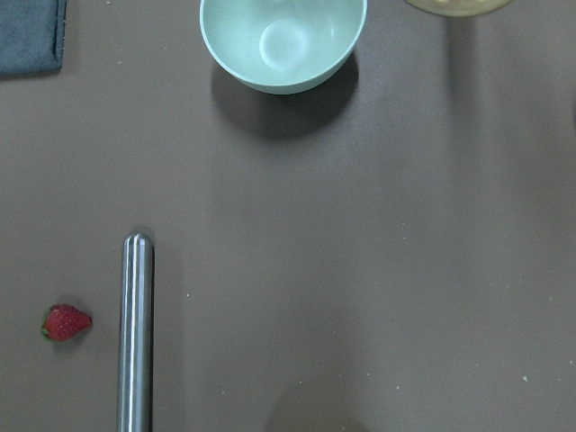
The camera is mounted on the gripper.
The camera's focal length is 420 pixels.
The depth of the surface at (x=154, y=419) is 35 centimetres.
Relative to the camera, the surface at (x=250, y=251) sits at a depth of 36 centimetres.
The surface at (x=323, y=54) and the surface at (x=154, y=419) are 34 centimetres apart.
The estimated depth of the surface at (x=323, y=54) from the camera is 37 centimetres.
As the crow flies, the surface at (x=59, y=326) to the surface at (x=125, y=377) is 7 centimetres.
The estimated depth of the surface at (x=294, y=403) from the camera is 34 centimetres.
